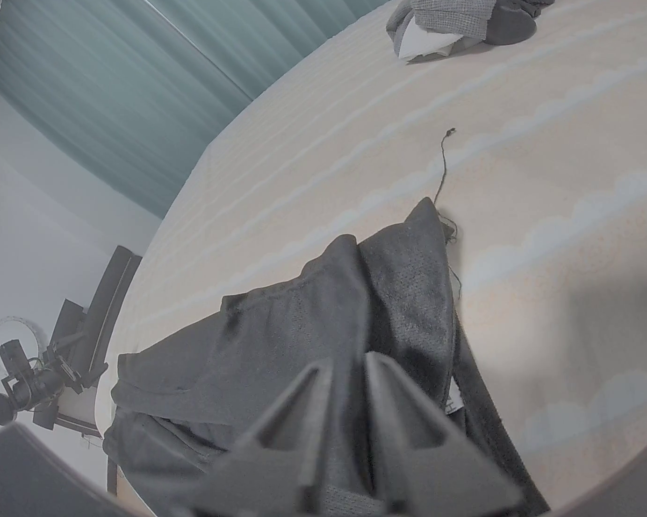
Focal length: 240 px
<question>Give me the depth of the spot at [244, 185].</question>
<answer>38.4 cm</answer>
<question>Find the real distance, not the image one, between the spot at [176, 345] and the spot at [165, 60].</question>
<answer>171.7 cm</answer>
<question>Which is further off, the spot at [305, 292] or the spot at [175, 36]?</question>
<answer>the spot at [175, 36]</answer>
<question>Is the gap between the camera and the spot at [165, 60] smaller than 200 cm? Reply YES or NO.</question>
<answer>YES</answer>
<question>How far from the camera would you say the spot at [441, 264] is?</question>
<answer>11.3 cm</answer>
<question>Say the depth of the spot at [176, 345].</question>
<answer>27.4 cm</answer>
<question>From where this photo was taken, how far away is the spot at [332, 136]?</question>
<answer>26.4 cm</answer>
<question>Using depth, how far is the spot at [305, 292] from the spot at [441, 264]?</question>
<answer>9.6 cm</answer>
